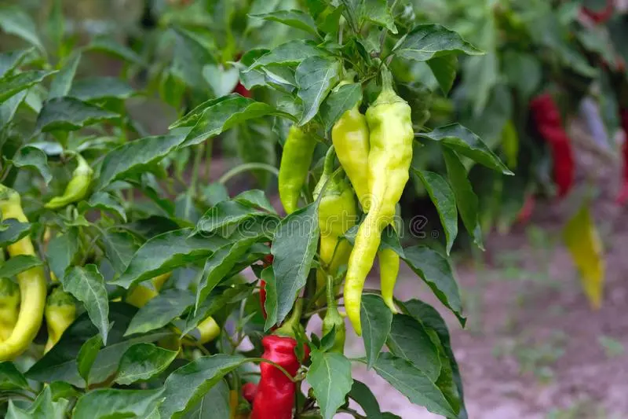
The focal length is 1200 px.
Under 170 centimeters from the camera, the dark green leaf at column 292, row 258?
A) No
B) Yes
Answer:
B
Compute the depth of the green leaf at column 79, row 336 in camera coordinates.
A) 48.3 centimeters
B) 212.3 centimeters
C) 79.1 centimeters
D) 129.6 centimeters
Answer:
C
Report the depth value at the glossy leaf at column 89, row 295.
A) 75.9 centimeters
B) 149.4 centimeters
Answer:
A
